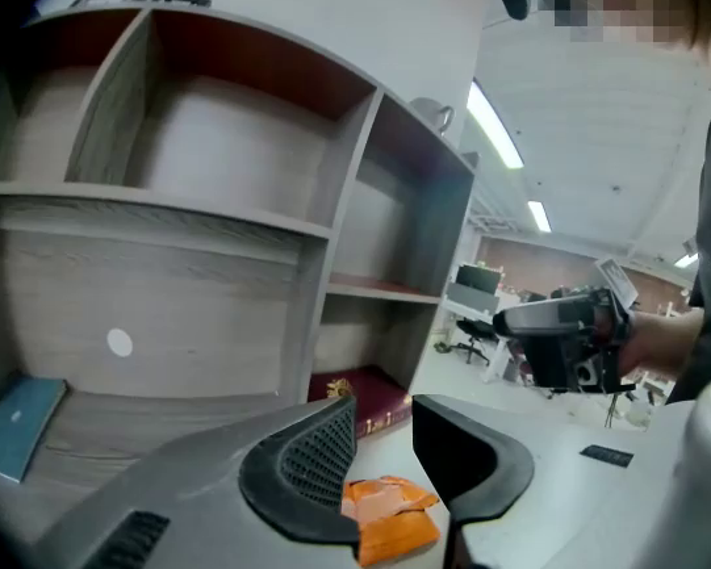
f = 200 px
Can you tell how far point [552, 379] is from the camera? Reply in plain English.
14.2 cm.

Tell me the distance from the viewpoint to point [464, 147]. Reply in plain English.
About 212.3 cm from the camera.

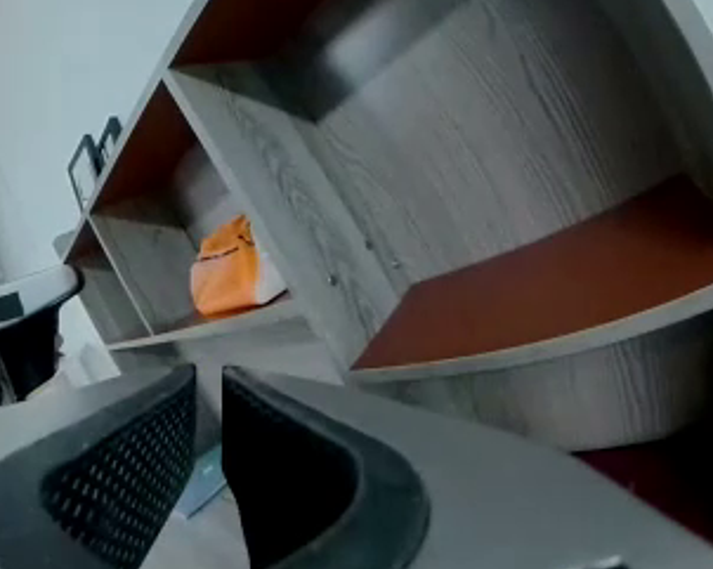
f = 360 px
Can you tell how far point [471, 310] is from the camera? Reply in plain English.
26.7 cm.

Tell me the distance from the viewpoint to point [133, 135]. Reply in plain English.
About 27.2 cm from the camera.

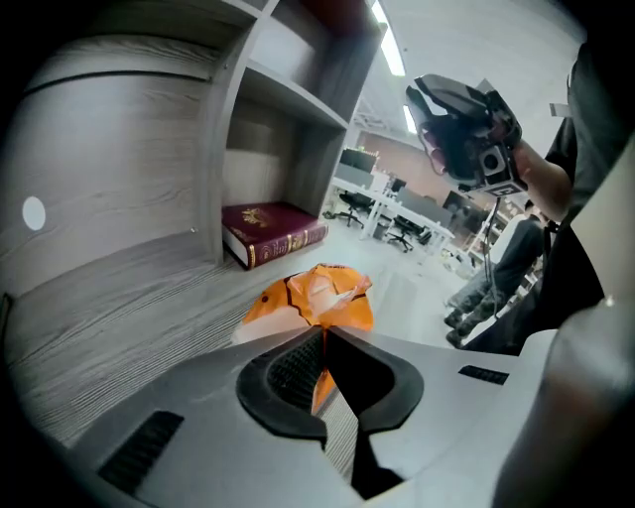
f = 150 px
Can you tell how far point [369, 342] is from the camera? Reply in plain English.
8.1 cm.

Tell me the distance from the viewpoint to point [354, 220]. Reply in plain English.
About 313.3 cm from the camera.

